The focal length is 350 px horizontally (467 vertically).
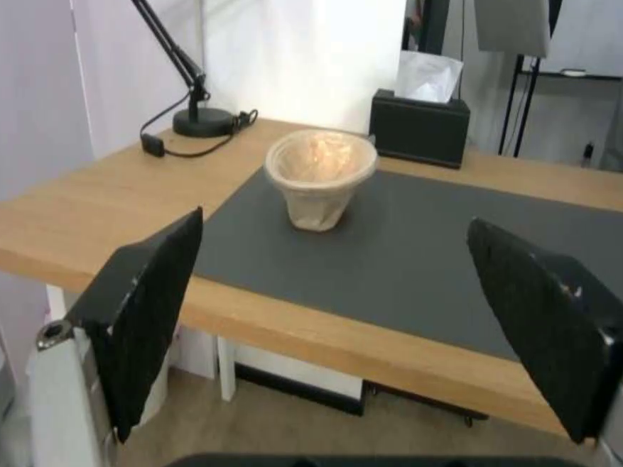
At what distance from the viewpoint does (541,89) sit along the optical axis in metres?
2.58

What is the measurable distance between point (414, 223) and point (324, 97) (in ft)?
1.59

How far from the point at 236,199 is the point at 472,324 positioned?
345mm

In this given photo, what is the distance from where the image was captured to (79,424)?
6.3 centimetres

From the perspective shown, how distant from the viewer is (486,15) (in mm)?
1835

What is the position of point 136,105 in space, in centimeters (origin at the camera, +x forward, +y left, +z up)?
(101.3, 52.0, 28.6)

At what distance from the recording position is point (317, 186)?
0.40 meters

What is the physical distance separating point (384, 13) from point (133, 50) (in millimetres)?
693

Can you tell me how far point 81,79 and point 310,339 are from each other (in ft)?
3.50

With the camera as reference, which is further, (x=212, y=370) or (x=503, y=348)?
(x=212, y=370)

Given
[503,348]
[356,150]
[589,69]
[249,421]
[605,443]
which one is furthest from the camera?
[589,69]

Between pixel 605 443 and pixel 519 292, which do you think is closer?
pixel 605 443

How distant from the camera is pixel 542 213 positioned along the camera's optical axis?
0.57 metres

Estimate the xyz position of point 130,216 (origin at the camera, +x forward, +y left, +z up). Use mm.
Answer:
(476, 253, 18)

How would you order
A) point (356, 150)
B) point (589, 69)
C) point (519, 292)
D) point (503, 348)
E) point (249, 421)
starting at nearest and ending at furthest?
point (519, 292) < point (503, 348) < point (356, 150) < point (249, 421) < point (589, 69)

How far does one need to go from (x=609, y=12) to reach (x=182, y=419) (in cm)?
305.4

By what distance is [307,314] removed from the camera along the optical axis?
344 millimetres

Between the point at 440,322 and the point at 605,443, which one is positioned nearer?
the point at 605,443

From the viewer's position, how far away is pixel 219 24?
909mm

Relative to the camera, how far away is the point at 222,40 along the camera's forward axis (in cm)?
91.9

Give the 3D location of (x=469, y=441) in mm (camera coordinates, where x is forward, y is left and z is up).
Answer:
(1218, -558, -554)

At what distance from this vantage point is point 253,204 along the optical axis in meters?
0.52

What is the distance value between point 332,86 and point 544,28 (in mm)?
1240
